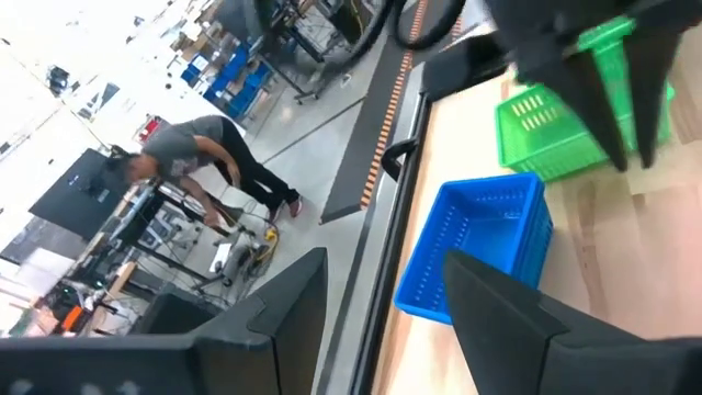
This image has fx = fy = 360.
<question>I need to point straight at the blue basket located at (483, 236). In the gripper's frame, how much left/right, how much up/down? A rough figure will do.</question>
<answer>Move the gripper 14 cm right and 12 cm down.</answer>
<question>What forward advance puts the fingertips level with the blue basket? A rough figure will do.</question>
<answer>Around 27 cm forward.</answer>
